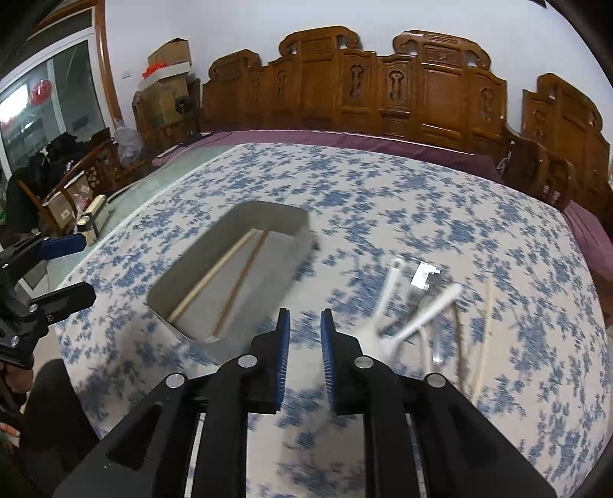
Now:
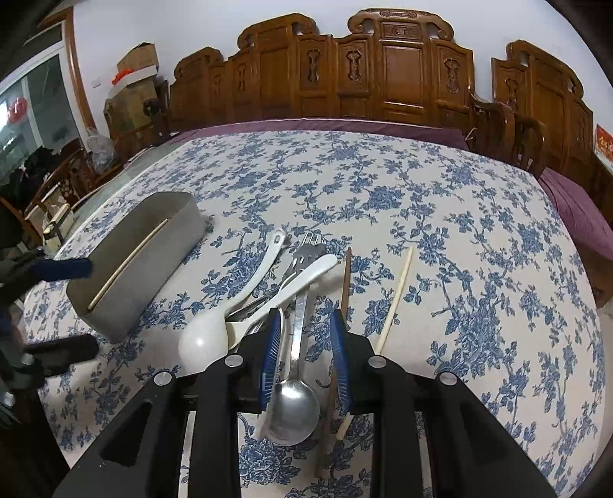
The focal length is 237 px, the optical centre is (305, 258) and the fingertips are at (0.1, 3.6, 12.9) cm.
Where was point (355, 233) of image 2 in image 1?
[450, 262]
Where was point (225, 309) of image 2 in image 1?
[373, 328]
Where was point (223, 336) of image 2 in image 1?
[380, 352]
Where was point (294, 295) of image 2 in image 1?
[433, 315]
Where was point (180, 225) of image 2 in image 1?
[304, 241]
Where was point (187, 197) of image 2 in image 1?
[297, 212]
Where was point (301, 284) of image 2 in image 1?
[436, 306]
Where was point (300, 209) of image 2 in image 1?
[400, 236]
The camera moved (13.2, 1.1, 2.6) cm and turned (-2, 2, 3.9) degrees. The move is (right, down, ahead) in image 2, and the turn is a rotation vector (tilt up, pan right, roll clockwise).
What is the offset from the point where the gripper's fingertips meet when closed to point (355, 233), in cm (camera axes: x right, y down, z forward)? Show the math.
In image 1: (450, 262)
Lens distortion: too large to triangulate
Estimated depth ≈ 26.2 cm
Right of the camera ≈ 5.7 cm
Down from the camera ≈ -2.9 cm
Offset = (right, down, depth) - fingertips = (5.7, -2.9, 26.2) - (0.1, 3.6, 12.9) = (5.6, -6.5, 13.3) cm
Would the fingertips close on that exact spot? no
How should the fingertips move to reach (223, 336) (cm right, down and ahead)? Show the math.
In image 1: (380, 352)
Lens distortion: too large to triangulate
Estimated depth ≈ 17.0 cm
Right of the camera ≈ -6.4 cm
Down from the camera ≈ 6.1 cm
Offset = (right, down, depth) - fingertips = (-6.4, 6.1, 17.0) - (0.1, 3.6, 12.9) = (-6.5, 2.5, 4.1) cm
Would the fingertips close on that exact spot? no
